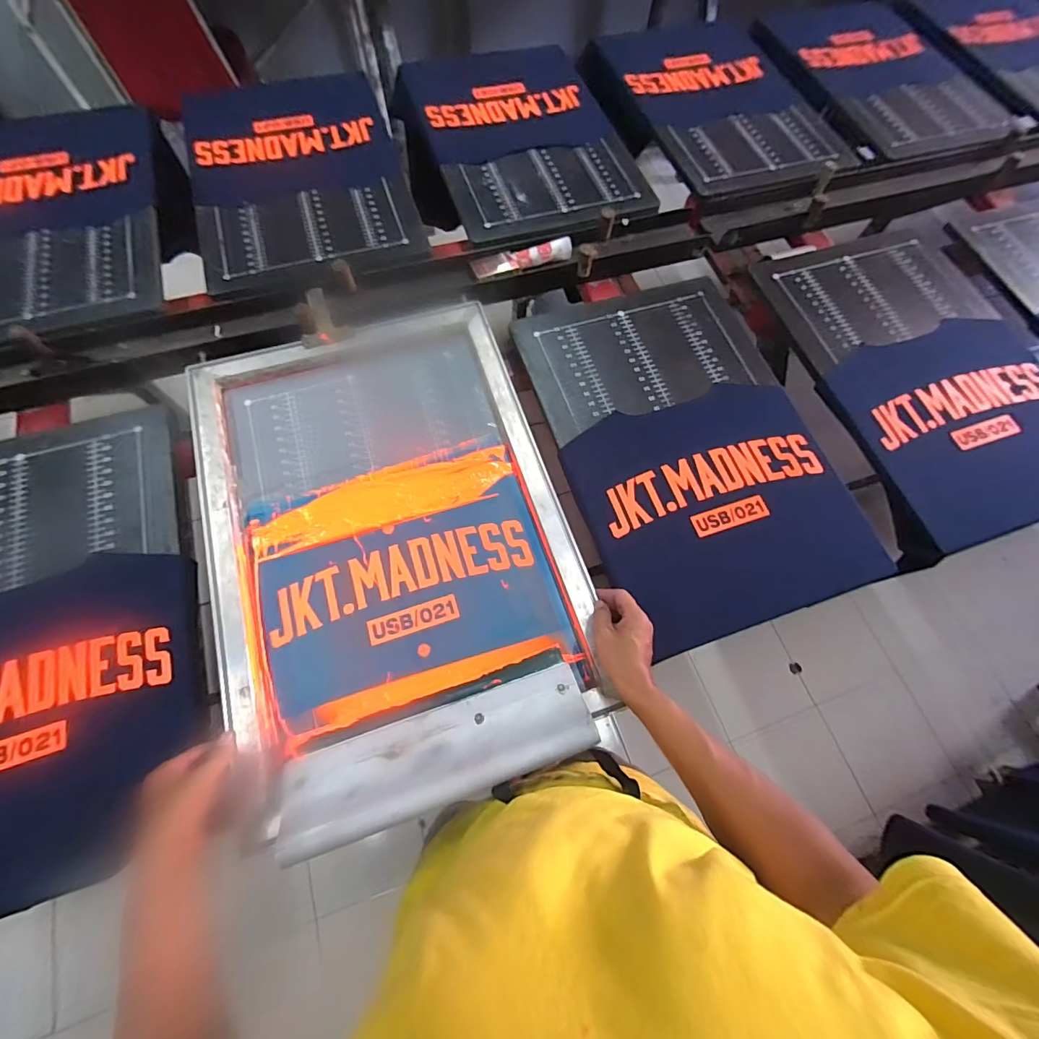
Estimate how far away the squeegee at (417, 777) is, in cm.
50.6
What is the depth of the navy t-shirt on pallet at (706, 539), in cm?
68.0
